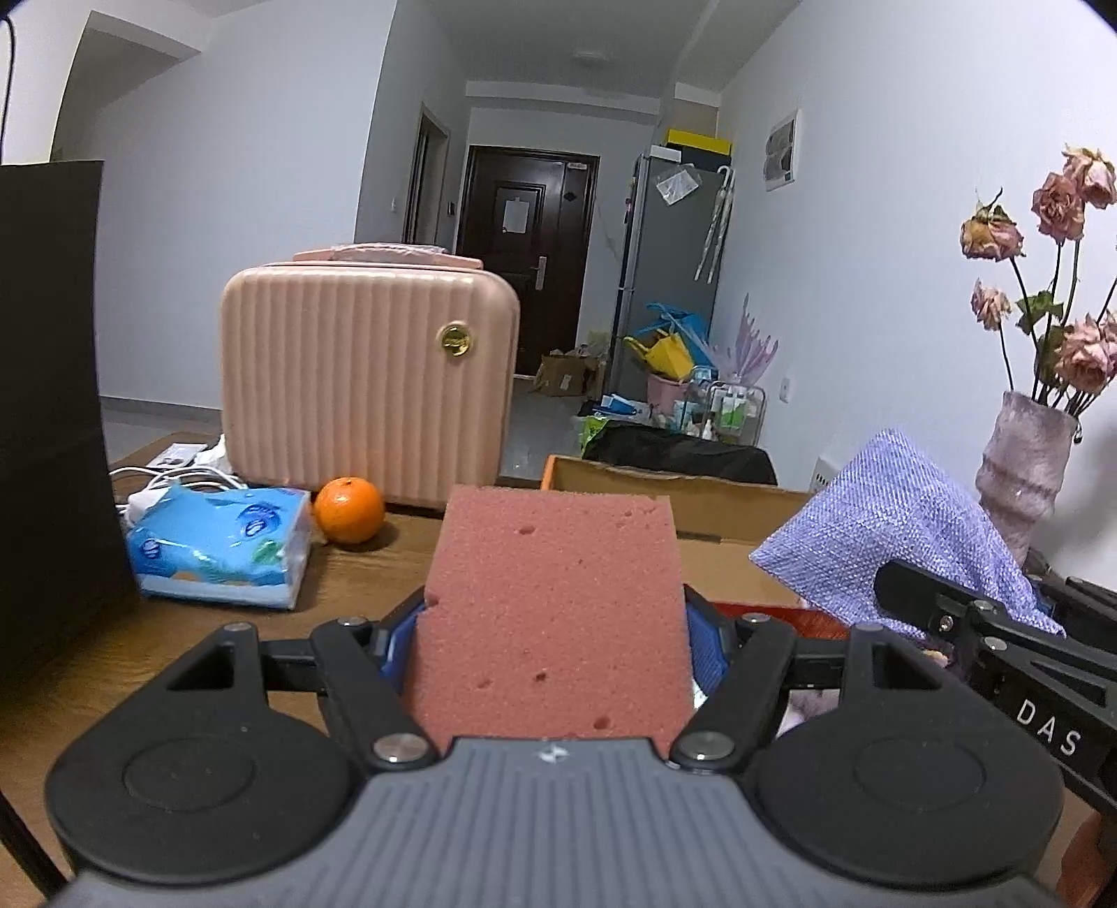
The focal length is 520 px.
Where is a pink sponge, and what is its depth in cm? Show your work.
Position in the image: (551, 601)
Opposite edges: (416, 616), (687, 622)
Size in the image = sqrt((687 - 416)**2 + (622 - 616)**2) = 271 px
Real size ~ 6.7 cm
Distance from the camera = focal length * real size / size in the image = 520 * 6.7 / 271 = 12.9 cm
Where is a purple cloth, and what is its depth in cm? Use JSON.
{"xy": [900, 531], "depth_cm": 16.3}
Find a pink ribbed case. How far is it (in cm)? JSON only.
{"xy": [366, 371], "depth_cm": 45.5}
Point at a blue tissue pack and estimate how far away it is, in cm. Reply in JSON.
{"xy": [220, 545], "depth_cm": 31.7}
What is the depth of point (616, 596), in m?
0.129
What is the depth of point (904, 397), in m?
1.092
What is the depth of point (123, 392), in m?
2.633
